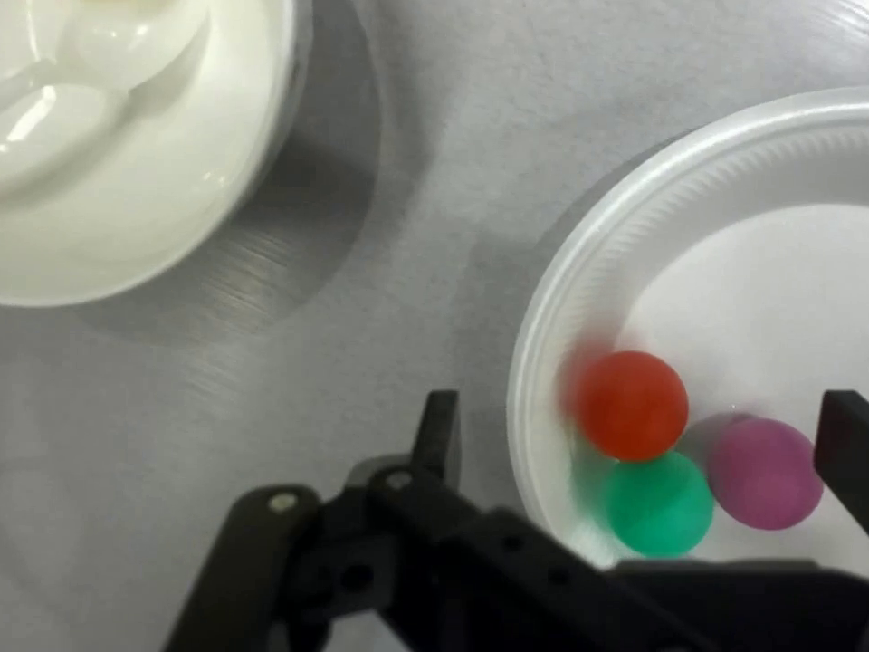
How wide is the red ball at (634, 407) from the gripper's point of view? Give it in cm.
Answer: 4.1 centimetres.
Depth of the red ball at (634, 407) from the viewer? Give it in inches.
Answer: 8.8 inches.
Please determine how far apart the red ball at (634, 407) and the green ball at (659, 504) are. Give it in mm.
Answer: 36 millimetres.
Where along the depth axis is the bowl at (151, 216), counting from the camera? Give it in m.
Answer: 0.232 metres.
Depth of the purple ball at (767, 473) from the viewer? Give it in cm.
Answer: 22.6 centimetres.
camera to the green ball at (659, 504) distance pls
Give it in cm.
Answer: 22.8 centimetres.
